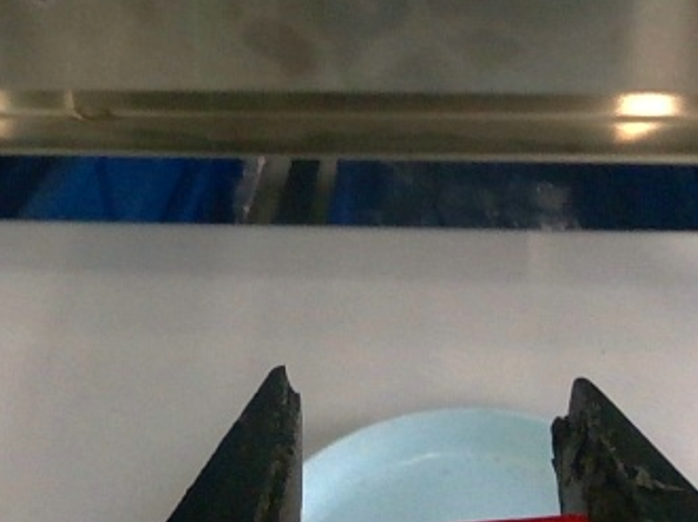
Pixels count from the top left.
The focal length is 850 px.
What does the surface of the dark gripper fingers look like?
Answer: The dark fingers look rough and worn, with chipped edges.
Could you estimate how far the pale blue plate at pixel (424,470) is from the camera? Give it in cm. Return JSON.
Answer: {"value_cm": 33.4}
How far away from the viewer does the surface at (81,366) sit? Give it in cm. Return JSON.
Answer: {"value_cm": 38.3}
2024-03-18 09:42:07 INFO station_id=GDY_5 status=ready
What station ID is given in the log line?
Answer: The station ID is GDY_5.
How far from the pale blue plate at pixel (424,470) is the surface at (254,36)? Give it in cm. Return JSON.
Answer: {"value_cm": 17.6}
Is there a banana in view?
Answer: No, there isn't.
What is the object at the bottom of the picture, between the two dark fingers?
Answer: It looks like a pale blue plate or shallow dish.
